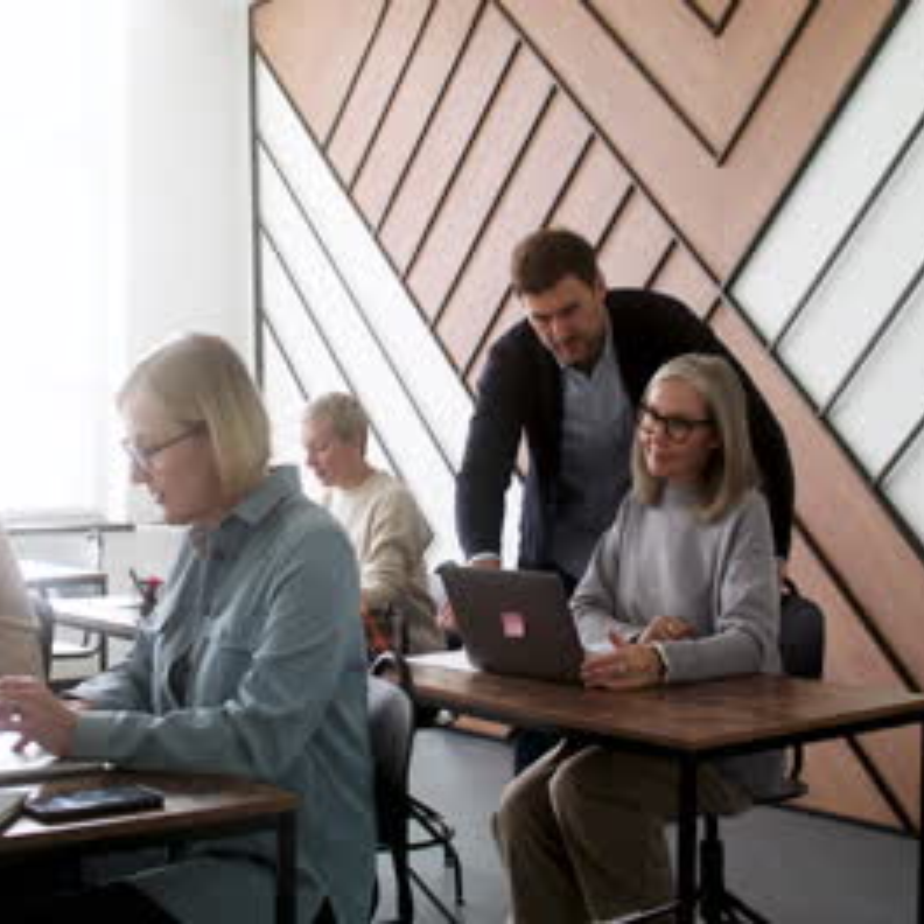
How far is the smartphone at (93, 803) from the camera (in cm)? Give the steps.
Opposite edges: (23, 810), (163, 796)
Real span parallel to the image plane ≈ 15.0 cm
Span in pixels = √((163 - 23)² + (810 - 796)²) = 141 px
Focal length ≈ 1490 px
Depth = focal length × real span / span in pixels = 1490 × 15.0 / 141 = 158.5 cm
